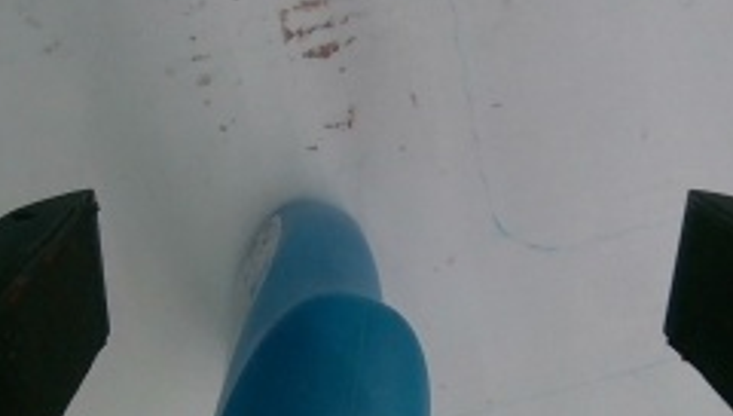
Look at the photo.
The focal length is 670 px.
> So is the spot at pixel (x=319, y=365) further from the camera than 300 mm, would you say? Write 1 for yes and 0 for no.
0
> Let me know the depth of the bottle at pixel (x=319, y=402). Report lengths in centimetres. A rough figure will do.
15 cm
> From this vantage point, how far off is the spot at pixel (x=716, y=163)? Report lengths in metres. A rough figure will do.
0.33 m
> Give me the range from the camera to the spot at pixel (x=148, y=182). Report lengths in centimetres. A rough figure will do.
30 cm
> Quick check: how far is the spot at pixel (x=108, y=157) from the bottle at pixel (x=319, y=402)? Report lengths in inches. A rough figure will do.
7 in
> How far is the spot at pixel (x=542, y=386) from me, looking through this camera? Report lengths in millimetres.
343 mm
